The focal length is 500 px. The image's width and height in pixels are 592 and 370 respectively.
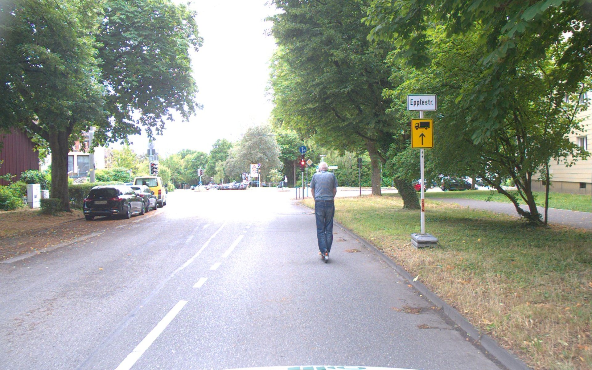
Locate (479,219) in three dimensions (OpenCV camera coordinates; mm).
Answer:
(5648, 1143, 15716)

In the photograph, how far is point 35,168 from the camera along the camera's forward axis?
3197 cm

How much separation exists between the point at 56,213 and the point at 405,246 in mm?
16980

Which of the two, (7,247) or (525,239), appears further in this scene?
(7,247)

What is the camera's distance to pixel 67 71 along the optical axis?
12.5m

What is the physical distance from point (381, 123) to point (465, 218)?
451cm

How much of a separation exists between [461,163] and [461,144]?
108cm

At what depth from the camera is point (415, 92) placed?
11.9 metres

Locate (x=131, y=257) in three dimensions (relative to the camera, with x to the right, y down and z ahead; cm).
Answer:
(-348, 148, 1022)

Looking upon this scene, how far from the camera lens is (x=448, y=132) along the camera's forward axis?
40.8 feet

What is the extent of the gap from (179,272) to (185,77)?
14359 mm

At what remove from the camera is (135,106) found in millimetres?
23207

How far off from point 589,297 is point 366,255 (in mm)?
5476

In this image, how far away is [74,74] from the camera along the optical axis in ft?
41.5

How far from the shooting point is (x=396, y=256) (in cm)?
957

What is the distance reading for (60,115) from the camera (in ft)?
48.3

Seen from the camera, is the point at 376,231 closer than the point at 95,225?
Yes

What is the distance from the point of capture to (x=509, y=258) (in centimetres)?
810

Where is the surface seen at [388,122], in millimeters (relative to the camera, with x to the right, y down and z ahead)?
(3529, -2297, 20134)

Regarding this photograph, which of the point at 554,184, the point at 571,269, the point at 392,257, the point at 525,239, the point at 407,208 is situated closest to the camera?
the point at 571,269

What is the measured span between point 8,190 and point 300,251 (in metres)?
22.6

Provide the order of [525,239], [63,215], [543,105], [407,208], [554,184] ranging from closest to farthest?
[525,239] → [543,105] → [554,184] → [407,208] → [63,215]

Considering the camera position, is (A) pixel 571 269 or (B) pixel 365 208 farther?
(B) pixel 365 208
